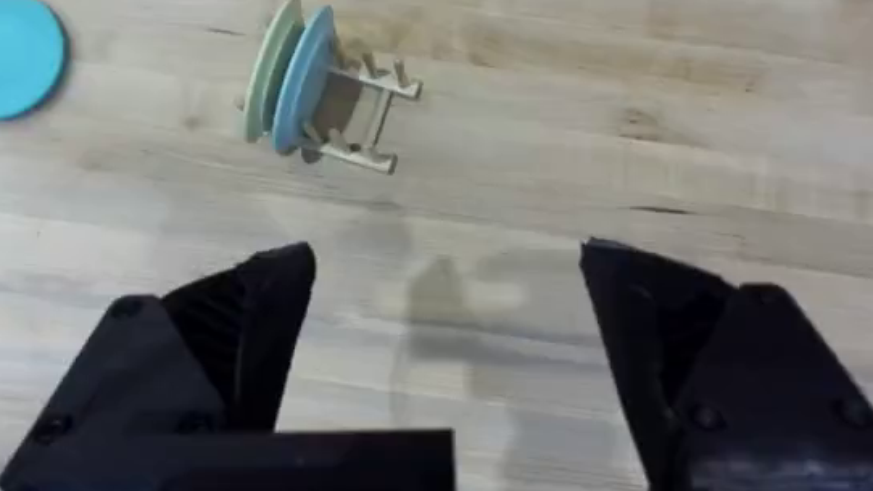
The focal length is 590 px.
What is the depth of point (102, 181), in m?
0.498
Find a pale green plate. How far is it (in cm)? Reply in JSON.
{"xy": [284, 33], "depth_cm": 40.2}
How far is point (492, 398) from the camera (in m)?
0.481
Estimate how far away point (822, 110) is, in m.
0.508
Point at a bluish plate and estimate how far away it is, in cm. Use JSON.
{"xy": [302, 90], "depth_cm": 40.7}
